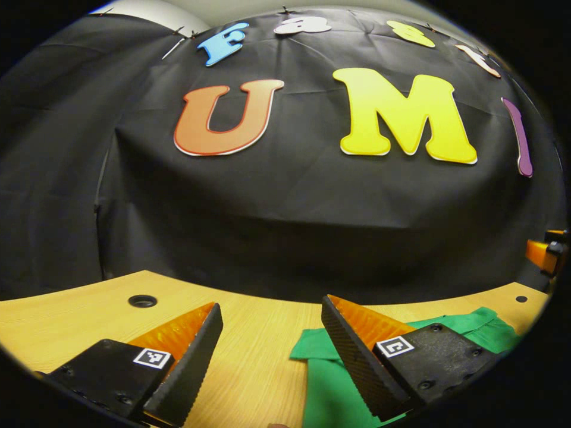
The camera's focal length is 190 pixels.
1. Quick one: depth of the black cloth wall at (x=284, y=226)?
About 0.326 m.
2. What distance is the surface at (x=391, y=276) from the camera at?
0.309 m from the camera.
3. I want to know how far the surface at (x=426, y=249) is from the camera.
The camera is 0.287 m from the surface at (x=426, y=249).
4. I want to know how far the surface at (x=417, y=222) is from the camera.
0.281 m.
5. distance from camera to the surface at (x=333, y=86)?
Roughly 0.327 m from the viewpoint.
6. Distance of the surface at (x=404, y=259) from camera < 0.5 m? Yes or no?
Yes.
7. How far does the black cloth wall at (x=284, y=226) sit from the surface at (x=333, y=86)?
I get 0.366 m.
